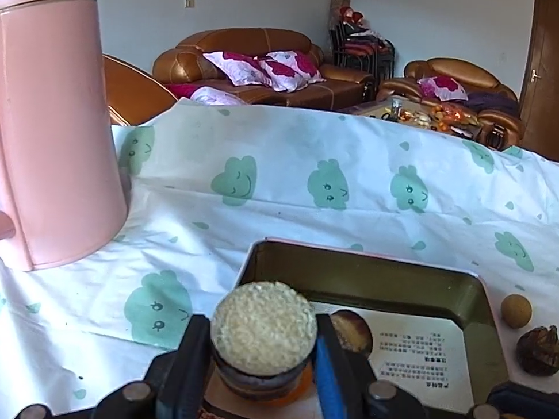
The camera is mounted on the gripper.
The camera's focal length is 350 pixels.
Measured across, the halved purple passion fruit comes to 3.2 cm.
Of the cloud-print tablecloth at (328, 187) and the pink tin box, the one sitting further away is the cloud-print tablecloth.
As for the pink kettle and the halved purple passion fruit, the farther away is the pink kettle.
